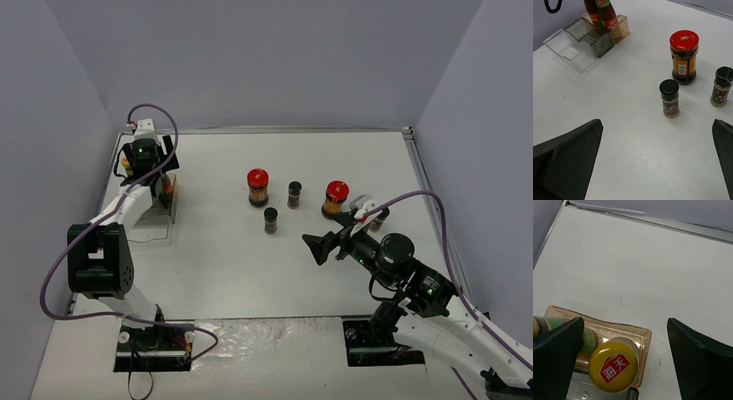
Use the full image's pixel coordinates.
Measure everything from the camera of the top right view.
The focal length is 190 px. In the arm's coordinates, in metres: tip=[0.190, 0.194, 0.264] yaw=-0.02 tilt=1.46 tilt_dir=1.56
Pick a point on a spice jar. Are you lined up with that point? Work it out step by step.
Spice jar: pixel (669, 98)
Where the gripper would land if lowered straight down: (672, 182)
Gap right in the picture ≈ 0.005 m
Gap up in the picture ≈ 0.147 m
Picture right, in the arm's axes = (cos(yaw), sin(yaw)) = (cos(-0.02), sin(-0.02)) = (1.000, -0.020)
Picture up, in the arm's axes = (-sin(yaw), cos(yaw)) = (0.020, 1.000)
Move = gap right × picture right + gap up × picture up = 0.005 × (1.000, -0.020) + 0.147 × (0.020, 1.000) = (0.008, 0.147) m
Target = tip + move = (0.190, 0.194) + (0.008, 0.147) = (0.198, 0.341) m
Distance to move = √(0.008² + 0.147²) = 0.147 m
Lined up (within 0.02 m)? 0.147 ≥ 0.02, so no
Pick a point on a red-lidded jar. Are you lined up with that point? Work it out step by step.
Red-lidded jar: pixel (684, 56)
Where the gripper would land if lowered straight down: (672, 182)
Gap right in the picture ≈ 0.044 m
Gap up in the picture ≈ 0.244 m
Picture right, in the arm's axes = (cos(yaw), sin(yaw)) = (cos(-0.02), sin(-0.02)) = (1.000, -0.020)
Picture up, in the arm's axes = (-sin(yaw), cos(yaw)) = (0.020, 1.000)
Move = gap right × picture right + gap up × picture up = 0.044 × (1.000, -0.020) + 0.244 × (0.020, 1.000) = (0.049, 0.243) m
Target = tip + move = (0.190, 0.194) + (0.049, 0.243) = (0.239, 0.437) m
Distance to move = √(0.049² + 0.243²) = 0.248 m
Lined up (within 0.02 m)? 0.248 ≥ 0.02, so no
